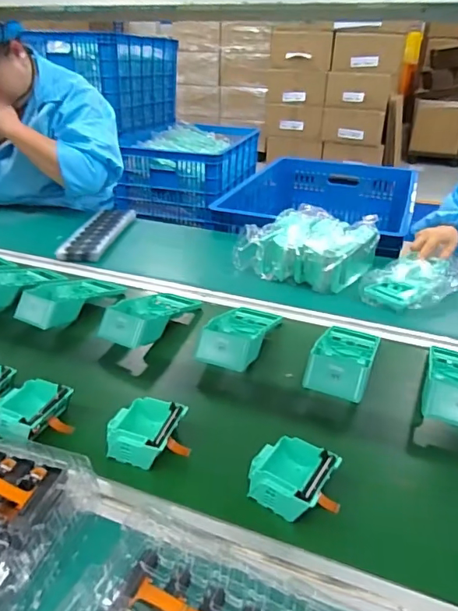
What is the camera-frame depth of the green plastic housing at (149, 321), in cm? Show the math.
Edge pixels: (98, 327), (200, 308)
Actual size parallel to the image plane ≈ 17.1 cm
Apparent size = √((200 - 98)² + (327 - 308)²) = 104 px
Focal length ≈ 470 px
Depth = focal length · actual size / apparent size = 470 · 17.1 / 104 = 77.3 cm
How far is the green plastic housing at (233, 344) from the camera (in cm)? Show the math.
Edge pixels: (196, 357), (281, 318)
Actual size parallel to the image plane ≈ 14.8 cm
Apparent size = √((281 - 196)² + (357 - 318)²) = 94 px
Depth = focal length · actual size / apparent size = 470 · 14.8 / 94 = 74.0 cm
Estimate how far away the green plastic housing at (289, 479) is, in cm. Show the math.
Edge pixels: (307, 442), (273, 513)
Actual size parallel to the image plane ≈ 8.3 cm
Apparent size = √((307 - 273)² + (513 - 442)²) = 79 px
Depth = focal length · actual size / apparent size = 470 · 8.3 / 79 = 49.4 cm
